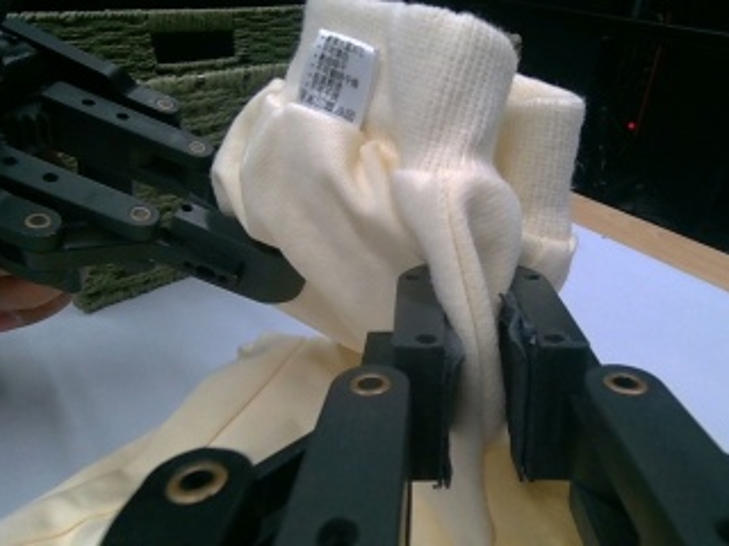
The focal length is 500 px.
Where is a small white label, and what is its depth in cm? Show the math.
Pixel: (336, 69)
Edges: (327, 113), (353, 38)
Size in pixels = √((353 − 327)² + (113 − 38)²) = 79 px
Actual size ≈ 1.5 cm
Depth = focal length × actual size ÷ size in pixels = 500 × 1.5 ÷ 79 = 9.5 cm
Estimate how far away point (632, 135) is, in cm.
186.3
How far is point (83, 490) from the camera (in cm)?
18.4
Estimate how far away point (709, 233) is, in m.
1.677
